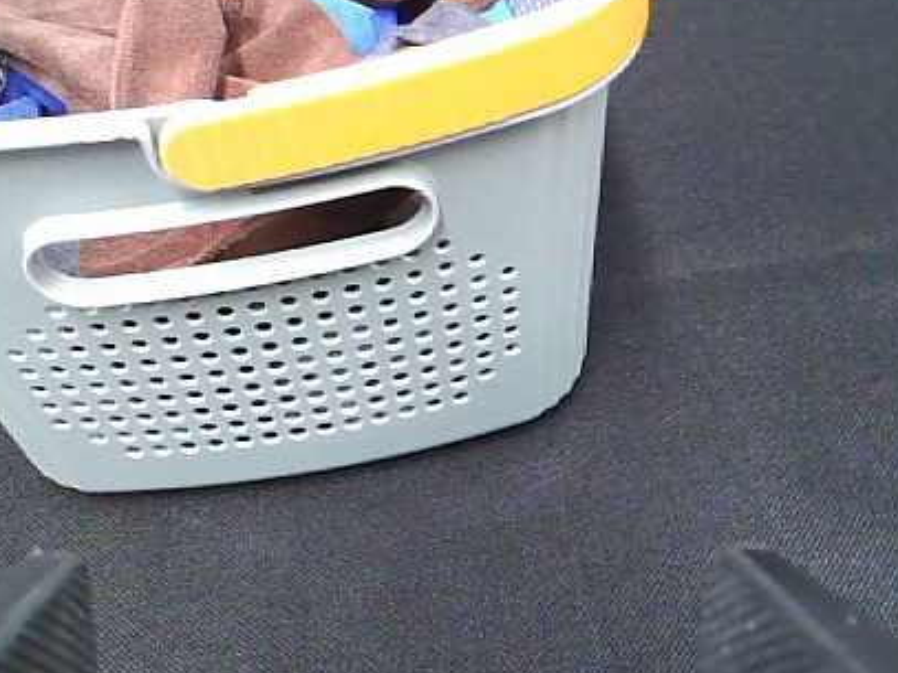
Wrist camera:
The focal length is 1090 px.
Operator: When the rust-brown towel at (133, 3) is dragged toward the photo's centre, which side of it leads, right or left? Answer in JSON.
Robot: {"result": "right"}
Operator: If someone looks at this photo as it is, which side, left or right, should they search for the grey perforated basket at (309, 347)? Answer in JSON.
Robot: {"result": "left"}
